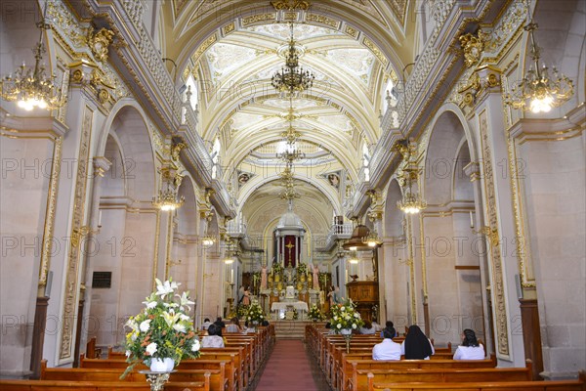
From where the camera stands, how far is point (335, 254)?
33656mm

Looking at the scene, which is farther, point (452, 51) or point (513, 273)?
point (452, 51)

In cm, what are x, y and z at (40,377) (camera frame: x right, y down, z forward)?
(-304, 219, 585)

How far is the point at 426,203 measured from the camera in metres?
11.6

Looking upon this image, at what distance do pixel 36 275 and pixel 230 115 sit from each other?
47.6 feet

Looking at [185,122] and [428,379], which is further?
[185,122]

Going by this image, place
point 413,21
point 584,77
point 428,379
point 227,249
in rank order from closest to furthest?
point 428,379 < point 584,77 < point 413,21 < point 227,249

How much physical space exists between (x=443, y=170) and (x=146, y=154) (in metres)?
7.17

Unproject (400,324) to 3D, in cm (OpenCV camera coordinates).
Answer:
(367, 437, 1652)

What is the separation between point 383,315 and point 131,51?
12.5 meters

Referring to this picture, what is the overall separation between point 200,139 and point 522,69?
12478 millimetres

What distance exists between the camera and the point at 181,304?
4.50 metres

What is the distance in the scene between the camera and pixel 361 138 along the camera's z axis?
23.2m

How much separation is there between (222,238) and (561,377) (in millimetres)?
19333

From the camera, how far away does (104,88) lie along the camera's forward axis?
8.15 metres

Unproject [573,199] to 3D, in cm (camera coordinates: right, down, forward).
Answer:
(374, 6, 647)

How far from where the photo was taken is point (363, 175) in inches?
828

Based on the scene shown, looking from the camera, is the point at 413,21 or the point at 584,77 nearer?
the point at 584,77

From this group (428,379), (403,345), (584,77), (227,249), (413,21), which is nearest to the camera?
(428,379)

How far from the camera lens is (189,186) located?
16672 mm

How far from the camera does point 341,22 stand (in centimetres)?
1438

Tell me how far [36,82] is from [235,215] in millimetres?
22824

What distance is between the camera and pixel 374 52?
14750mm
